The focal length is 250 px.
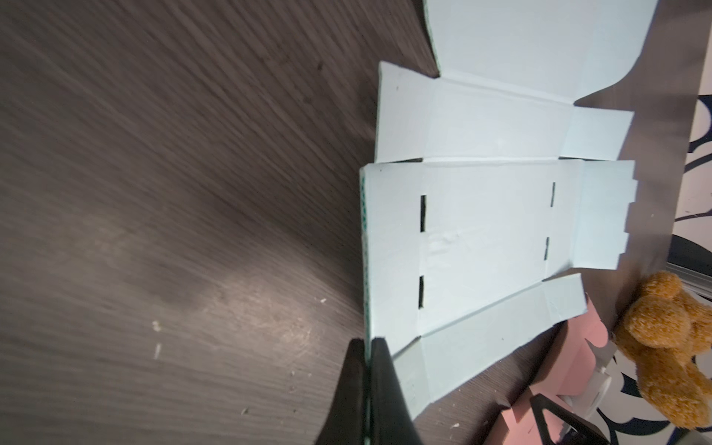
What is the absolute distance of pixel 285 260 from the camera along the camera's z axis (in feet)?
0.379

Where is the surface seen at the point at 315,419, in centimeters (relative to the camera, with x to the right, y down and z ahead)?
(-3.1, 12.2, 15.6)

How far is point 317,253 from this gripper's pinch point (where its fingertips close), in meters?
0.049

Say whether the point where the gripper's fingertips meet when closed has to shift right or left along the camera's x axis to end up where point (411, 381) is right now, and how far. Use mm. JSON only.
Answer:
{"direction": "right", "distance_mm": 29}

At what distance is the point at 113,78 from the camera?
0.073 meters

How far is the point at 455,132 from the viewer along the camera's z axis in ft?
0.445

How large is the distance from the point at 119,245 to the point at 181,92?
5.3 cm

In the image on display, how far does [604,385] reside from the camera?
0.445 m

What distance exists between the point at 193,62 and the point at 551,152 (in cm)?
22.3

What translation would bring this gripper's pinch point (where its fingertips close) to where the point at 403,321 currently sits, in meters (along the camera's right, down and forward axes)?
(0.024, 0.011, 0.057)

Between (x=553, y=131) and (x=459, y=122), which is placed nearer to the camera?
(x=459, y=122)

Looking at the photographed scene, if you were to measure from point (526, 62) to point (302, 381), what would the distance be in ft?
0.712

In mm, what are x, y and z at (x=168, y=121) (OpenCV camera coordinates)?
(-64, -28, 81)

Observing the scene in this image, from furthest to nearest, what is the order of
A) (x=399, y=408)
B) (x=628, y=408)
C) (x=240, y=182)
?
(x=628, y=408) > (x=240, y=182) > (x=399, y=408)

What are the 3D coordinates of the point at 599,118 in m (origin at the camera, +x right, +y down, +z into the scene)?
(0.191, -0.071, 0.203)

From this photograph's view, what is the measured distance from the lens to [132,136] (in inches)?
3.08

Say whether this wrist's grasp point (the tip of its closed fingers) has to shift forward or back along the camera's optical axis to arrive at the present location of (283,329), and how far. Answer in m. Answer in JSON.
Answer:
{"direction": "forward", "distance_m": 0.032}

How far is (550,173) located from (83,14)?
0.256 meters

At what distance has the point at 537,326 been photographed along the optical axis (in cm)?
22.6

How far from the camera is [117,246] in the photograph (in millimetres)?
84

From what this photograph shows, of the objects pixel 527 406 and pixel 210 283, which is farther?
pixel 527 406

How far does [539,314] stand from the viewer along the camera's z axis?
22.7cm

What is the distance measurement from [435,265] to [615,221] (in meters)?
0.228

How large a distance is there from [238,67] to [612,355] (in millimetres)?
915

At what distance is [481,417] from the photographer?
0.967 ft

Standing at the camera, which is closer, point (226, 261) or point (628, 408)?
point (226, 261)

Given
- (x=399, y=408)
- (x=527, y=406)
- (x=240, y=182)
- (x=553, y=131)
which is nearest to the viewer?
(x=399, y=408)
